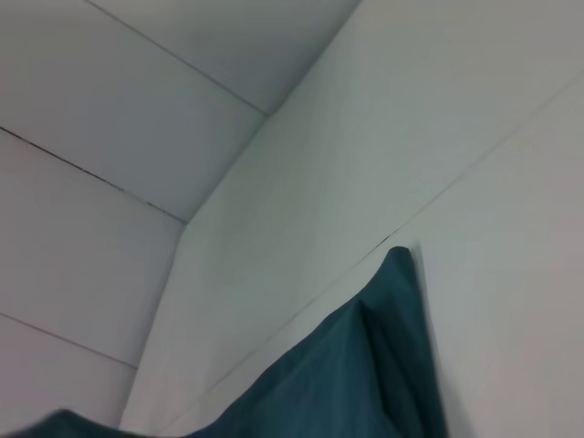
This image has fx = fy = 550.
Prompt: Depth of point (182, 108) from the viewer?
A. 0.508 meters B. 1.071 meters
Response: B

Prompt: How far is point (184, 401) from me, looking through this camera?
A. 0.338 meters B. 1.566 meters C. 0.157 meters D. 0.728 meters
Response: D

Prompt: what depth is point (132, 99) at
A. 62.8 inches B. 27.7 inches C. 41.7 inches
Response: C

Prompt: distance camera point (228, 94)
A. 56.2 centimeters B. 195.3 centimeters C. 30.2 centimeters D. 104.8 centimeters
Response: D

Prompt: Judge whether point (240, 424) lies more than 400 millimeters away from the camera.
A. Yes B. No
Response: A

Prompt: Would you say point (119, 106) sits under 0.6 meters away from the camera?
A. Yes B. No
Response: B

